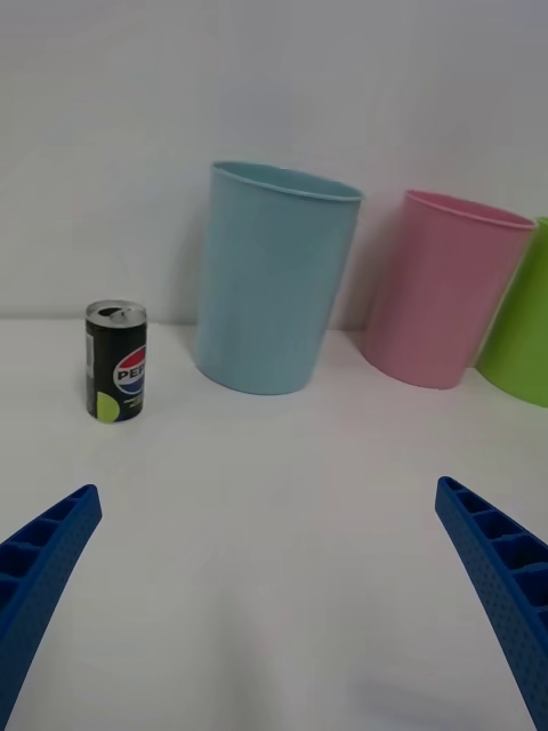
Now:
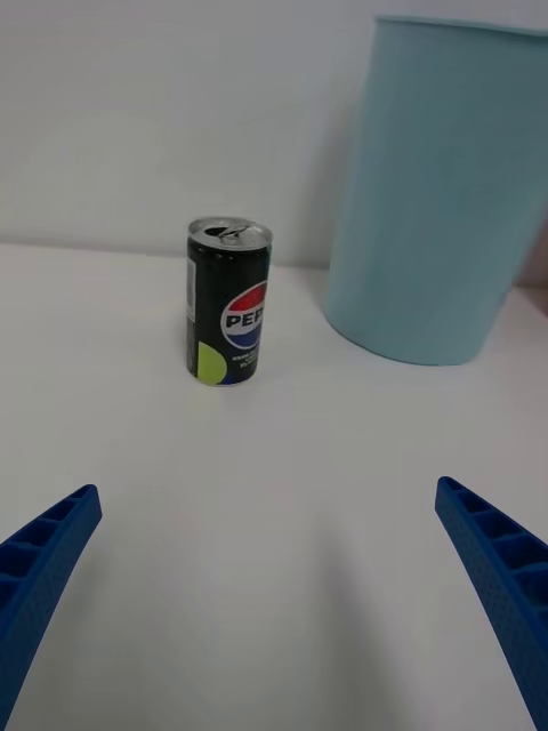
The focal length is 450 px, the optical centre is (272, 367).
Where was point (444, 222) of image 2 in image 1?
[267, 298]
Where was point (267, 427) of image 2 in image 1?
[153, 449]
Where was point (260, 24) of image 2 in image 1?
[130, 150]
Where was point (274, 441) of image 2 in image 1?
[158, 458]
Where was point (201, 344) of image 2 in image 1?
[99, 393]
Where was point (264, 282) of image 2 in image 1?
[144, 346]
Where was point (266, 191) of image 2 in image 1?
[143, 266]
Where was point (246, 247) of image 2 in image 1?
[129, 324]
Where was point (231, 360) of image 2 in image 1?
[122, 403]
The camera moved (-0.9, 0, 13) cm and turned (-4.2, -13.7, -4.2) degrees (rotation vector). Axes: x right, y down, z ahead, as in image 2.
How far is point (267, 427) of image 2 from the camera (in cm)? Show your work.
Same point in image 1: (153, 449)
Lens distortion: small
Corrected for the turn = (153, 449) rotated by (4.2, 13.7, 4.2) degrees = (260, 408)
Disparity in y = 408 - 427 = -19 px
Pixels from centre = 408 - 367 = 41 px
Depth = (focal length * move down - pixels from centre * move ahead) / disparity = (450 * 0 - 41 * 13) / (-19) = (0 - 533) / (-19) = -533 / (-19) = 28.1 cm
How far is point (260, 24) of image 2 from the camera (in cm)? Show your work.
Same point in image 1: (130, 150)
Lens distortion: small
Corrected for the turn = (130, 150) rotated by (4.2, 13.7, 4.2) degrees = (256, 112)
Disparity in y = 112 - 24 = 88 px
Pixels from centre = 112 - 367 = -255 px
Depth = (focal length * move down - pixels from centre * move ahead) / disparity = (450 * 0 - (-255) * 13) / 88 = (0 - (-3315)) / 88 = 3315 / 88 = 37.7 cm
